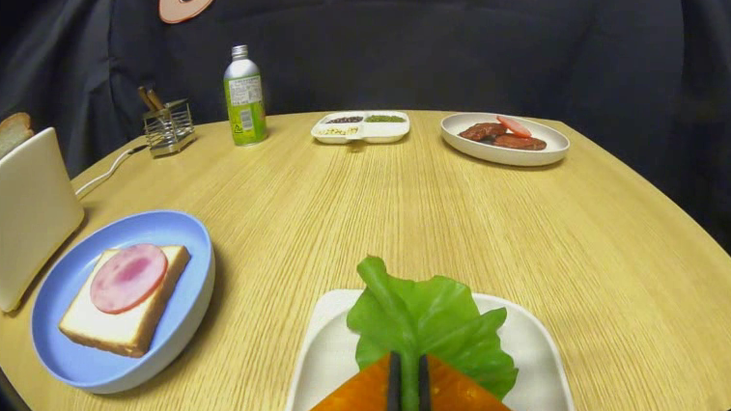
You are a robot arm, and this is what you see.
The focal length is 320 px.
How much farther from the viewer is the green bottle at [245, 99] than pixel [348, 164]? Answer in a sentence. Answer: The green bottle at [245, 99] is farther by 6.7 cm.
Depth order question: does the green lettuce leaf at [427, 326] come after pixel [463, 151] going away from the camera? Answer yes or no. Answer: no
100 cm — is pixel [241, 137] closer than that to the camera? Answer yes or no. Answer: yes
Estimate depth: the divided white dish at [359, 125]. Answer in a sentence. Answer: It's 54.1 cm away.
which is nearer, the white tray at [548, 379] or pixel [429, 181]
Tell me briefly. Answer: The white tray at [548, 379].
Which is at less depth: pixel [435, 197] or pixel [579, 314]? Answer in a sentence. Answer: Pixel [579, 314] is nearer.
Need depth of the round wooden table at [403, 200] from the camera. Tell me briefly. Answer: 32.5 cm from the camera.
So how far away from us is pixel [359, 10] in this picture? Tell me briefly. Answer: 63.1 cm.
